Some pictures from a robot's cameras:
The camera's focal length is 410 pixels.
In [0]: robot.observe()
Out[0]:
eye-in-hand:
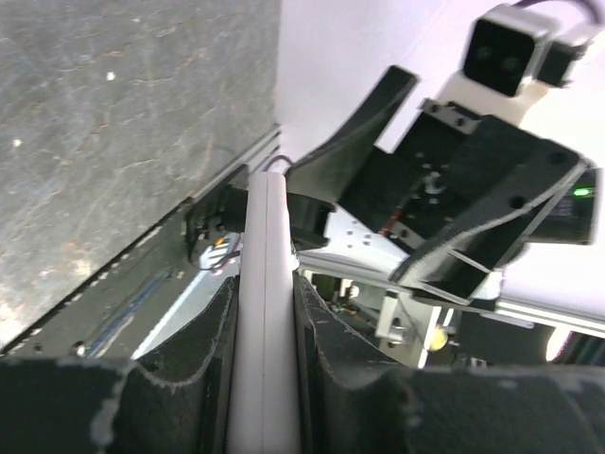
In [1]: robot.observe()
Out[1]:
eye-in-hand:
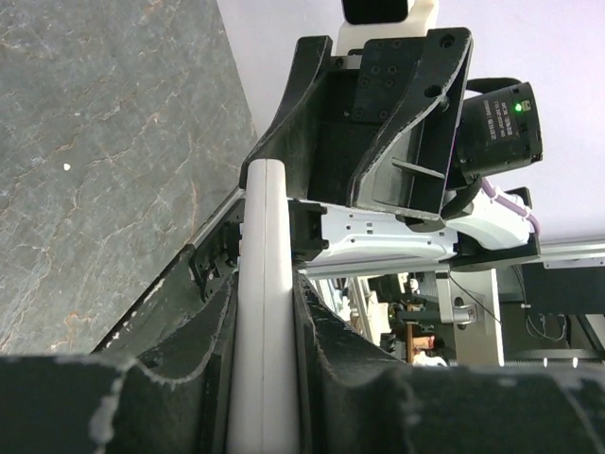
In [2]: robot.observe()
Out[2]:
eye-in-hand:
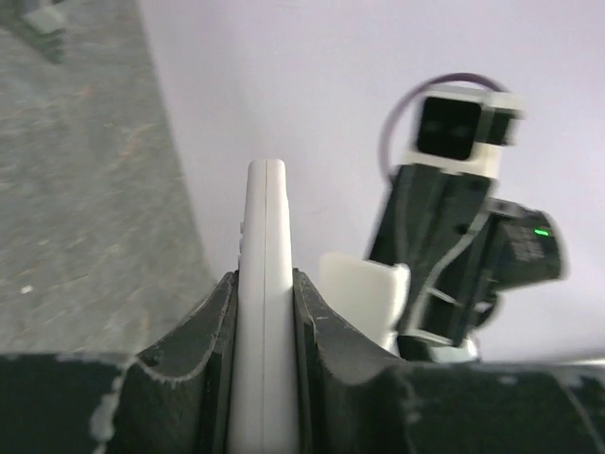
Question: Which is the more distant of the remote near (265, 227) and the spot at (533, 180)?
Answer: The spot at (533, 180).

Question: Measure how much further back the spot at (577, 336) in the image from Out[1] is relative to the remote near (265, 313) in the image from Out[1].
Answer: 489.8 cm.

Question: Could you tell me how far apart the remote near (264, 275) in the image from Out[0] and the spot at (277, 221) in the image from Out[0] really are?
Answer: 2.7 cm.

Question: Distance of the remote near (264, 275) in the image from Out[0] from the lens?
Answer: 12.0 cm.

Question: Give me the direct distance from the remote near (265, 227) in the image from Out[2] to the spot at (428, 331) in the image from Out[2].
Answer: 14.0 cm.

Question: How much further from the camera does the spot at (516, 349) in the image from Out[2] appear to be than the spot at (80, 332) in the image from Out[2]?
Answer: 42.8 cm.

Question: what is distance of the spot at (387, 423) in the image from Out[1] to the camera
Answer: 3.9 cm.

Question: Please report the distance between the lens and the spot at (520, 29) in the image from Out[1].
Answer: 65.6 cm.

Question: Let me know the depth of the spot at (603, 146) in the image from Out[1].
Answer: 72.2 cm.

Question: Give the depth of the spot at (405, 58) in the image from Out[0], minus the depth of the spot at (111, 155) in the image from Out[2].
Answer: 14.4 cm.

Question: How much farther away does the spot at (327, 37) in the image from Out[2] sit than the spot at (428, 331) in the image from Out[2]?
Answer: 53.3 cm.

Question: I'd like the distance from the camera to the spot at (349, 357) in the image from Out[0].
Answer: 7.8 cm.

